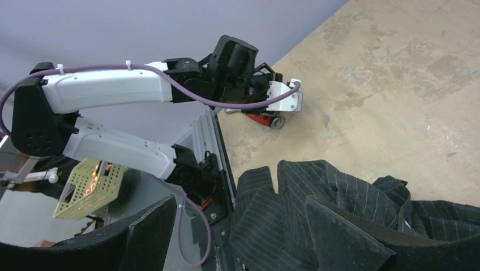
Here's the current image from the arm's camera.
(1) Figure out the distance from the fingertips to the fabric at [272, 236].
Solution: The fingertips are 33.9 cm from the fabric at [272, 236].
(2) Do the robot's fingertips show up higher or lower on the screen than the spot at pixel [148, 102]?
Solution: The robot's fingertips are lower in the picture.
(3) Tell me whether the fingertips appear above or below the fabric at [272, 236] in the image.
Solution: The fingertips appear above the fabric at [272, 236] in the image.
